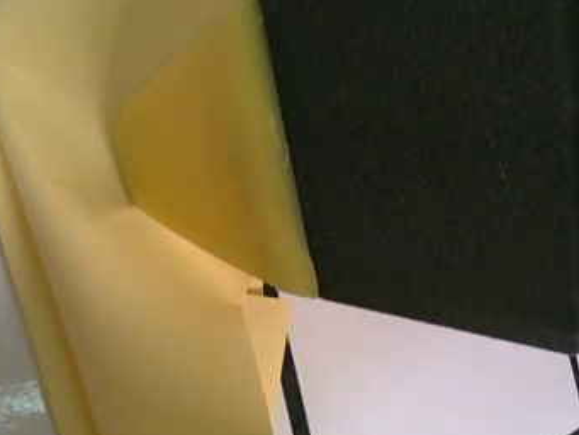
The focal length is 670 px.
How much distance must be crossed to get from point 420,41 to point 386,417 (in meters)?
0.087

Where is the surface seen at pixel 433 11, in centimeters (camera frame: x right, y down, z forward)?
(1.5, -2.1, 6.9)

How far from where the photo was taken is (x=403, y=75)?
7.0cm

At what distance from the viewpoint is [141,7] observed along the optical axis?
118mm

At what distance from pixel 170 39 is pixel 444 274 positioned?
0.226ft

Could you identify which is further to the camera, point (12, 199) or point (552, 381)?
point (552, 381)

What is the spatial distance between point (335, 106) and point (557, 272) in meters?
0.031

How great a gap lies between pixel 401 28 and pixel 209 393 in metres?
0.068

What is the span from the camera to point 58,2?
4.29 inches

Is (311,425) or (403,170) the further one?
(311,425)

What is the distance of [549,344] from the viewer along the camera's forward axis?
76mm

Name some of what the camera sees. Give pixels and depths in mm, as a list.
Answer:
- paper (80, 203): 103 mm

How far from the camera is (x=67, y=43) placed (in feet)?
0.355

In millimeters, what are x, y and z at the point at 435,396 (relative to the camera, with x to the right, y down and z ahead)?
(32, 40, 144)

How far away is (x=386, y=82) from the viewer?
0.071 meters

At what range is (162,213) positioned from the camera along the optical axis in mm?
97

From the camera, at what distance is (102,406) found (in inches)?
3.90
